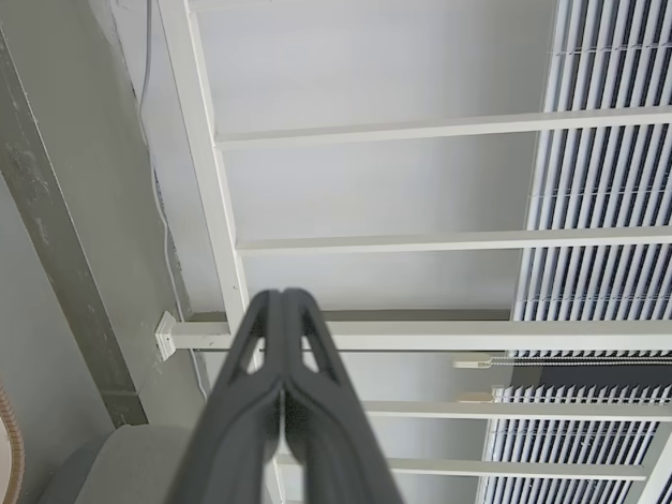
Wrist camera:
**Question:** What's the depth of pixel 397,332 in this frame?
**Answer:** ~993 millimetres

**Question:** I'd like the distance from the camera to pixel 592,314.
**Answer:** ~1002 millimetres

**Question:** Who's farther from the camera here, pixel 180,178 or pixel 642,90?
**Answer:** Pixel 180,178

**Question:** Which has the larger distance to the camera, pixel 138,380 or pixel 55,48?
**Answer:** Pixel 138,380

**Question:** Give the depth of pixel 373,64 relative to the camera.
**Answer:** ~968 millimetres

